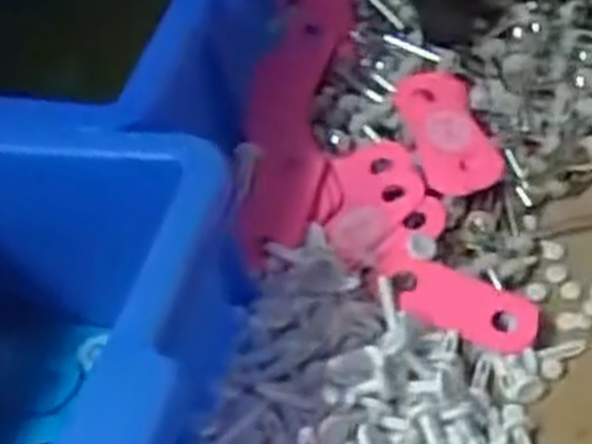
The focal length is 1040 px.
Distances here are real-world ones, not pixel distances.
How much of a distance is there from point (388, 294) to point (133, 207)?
0.089 m

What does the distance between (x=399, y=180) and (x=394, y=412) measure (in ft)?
0.327

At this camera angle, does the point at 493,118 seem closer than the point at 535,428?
No

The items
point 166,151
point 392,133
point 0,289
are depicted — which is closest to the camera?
point 166,151

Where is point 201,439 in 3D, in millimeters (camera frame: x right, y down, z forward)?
(-28, 64, 312)

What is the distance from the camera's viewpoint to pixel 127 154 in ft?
1.018

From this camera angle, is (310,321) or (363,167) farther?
(363,167)

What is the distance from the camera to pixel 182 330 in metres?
0.335

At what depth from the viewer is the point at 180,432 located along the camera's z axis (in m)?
0.312

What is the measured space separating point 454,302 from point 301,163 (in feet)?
0.273

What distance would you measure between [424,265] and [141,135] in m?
0.110

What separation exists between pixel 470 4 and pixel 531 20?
0.086 feet

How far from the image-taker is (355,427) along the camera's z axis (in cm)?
31.7

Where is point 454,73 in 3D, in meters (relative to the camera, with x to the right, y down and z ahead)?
(0.064, -0.060, 0.421)

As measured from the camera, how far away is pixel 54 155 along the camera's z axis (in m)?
0.317

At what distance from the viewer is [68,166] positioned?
318mm

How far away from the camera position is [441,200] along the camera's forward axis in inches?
15.10

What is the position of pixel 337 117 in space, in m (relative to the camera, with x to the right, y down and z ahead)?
(0.017, -0.043, 0.431)

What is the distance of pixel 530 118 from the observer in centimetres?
40.9

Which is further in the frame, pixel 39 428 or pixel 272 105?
pixel 272 105

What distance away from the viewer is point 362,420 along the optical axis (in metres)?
0.318

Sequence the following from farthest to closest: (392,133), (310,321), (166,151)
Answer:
(392,133) > (310,321) > (166,151)

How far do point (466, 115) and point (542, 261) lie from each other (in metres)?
0.067
